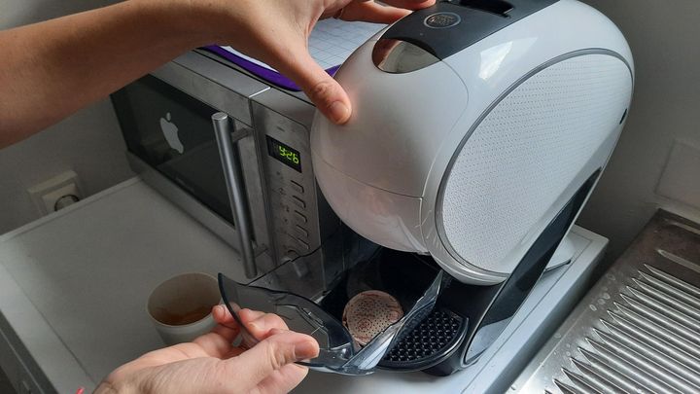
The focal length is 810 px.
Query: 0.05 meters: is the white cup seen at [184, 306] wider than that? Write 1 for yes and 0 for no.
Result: 1
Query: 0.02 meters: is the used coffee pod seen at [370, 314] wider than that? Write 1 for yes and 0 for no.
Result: 1
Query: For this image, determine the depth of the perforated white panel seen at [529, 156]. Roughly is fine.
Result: 25 inches.
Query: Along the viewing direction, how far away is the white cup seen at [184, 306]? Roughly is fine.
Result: About 32 inches.
